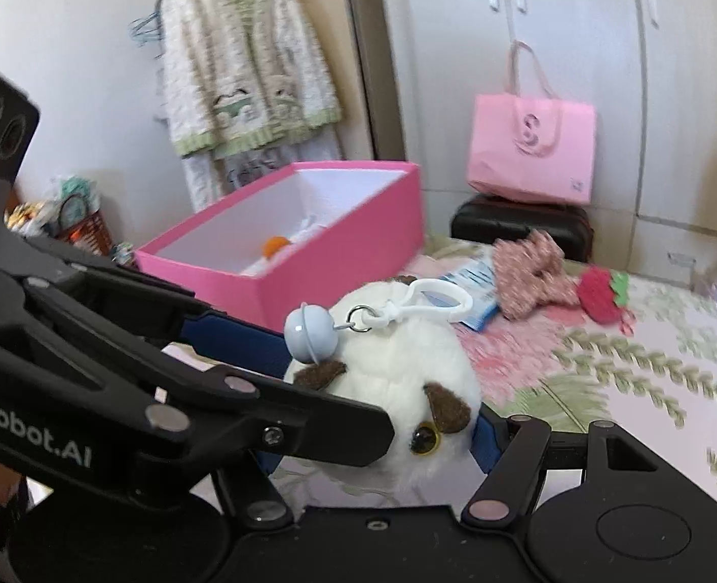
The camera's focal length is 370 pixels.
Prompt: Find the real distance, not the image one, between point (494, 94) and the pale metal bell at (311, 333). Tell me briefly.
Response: Estimated: 101.9 cm.

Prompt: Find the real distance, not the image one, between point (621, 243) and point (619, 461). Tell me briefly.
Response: Estimated: 110.2 cm.

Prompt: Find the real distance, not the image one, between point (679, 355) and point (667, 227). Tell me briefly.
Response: Estimated: 81.7 cm.

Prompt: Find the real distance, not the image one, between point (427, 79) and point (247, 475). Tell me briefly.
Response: Estimated: 111.4 cm.

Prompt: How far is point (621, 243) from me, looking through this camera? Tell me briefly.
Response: Close to 89.7 cm.

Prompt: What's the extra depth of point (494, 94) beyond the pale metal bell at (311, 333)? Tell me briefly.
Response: 76.7 cm.

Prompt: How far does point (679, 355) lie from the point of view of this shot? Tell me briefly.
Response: About 25.5 cm from the camera.

